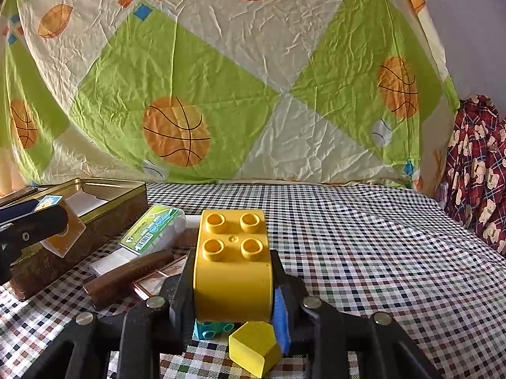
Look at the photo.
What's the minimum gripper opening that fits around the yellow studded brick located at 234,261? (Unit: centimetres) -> 3.1cm.
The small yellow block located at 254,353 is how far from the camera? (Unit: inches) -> 4.6in.
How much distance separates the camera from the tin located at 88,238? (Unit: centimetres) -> 25.7cm.
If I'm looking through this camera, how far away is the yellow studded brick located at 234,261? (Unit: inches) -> 3.7in.
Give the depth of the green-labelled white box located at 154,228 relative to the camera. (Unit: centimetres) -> 25.5cm.
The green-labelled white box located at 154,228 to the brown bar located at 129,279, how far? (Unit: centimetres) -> 7.1cm.
